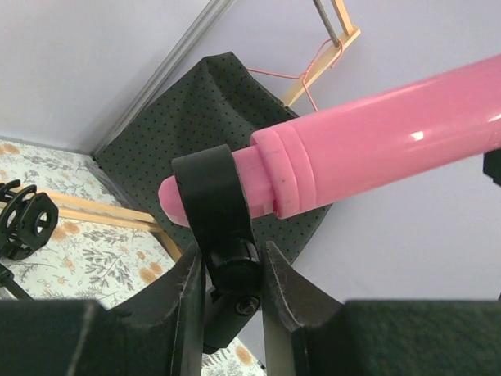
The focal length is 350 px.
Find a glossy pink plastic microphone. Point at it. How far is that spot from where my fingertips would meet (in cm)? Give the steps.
Where the fingertips would meet: pixel (236, 244), depth ≈ 14.9 cm
Glossy pink plastic microphone: pixel (496, 102), depth ≈ 11.7 cm
Ahead = object depth - fingertip depth = 11.7 - 14.9 = -3.2 cm
Right of the fingertips ≈ 8.8 cm
Down from the fingertips ≈ -5.2 cm
Straight-line distance = √(ahead² + right² + down²) = √((-3.2)² + 8.8² + (-5.2)²) = 10.7 cm
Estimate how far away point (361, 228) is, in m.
0.707
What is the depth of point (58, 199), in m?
0.570
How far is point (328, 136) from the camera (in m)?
0.115
